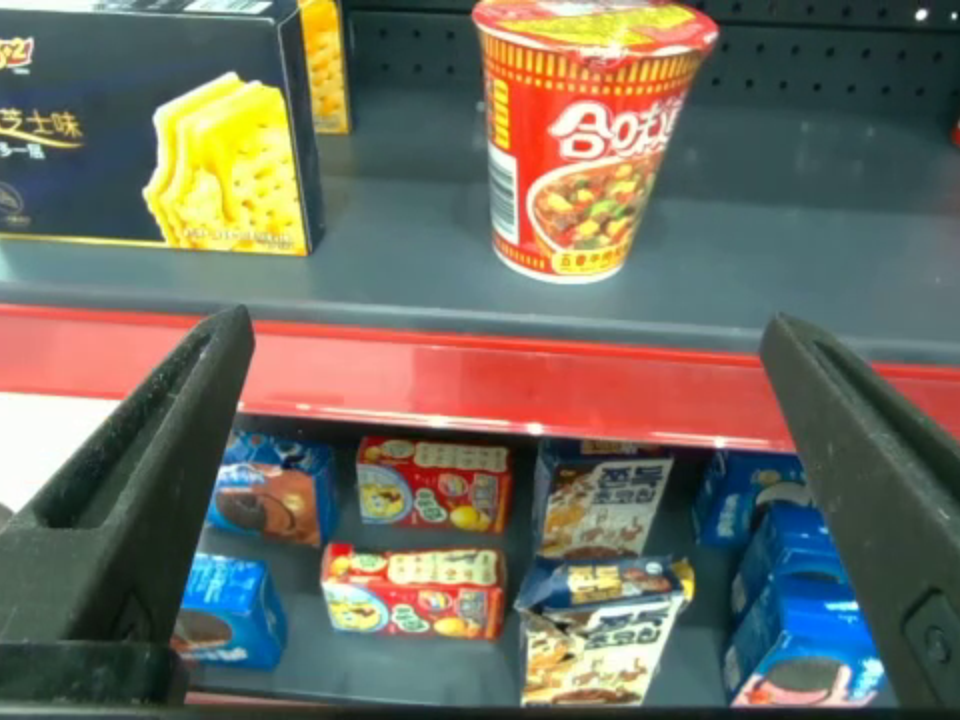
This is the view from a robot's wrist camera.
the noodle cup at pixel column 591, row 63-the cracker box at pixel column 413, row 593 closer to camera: noodle cup
